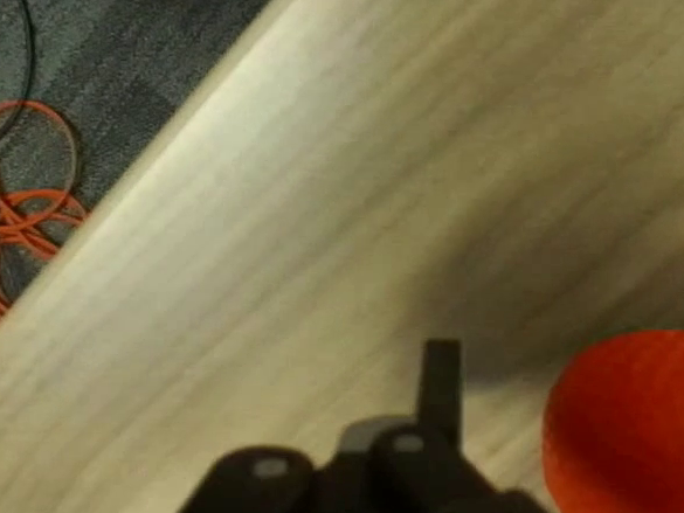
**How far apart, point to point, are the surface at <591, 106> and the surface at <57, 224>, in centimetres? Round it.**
about 129 centimetres

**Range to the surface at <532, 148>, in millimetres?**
about 161 millimetres

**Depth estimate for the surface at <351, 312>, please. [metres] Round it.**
about 0.18 metres

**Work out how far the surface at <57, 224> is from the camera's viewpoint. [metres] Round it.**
about 1.36 metres

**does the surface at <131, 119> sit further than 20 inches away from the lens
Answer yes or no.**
yes

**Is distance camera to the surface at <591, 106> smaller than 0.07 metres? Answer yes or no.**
no

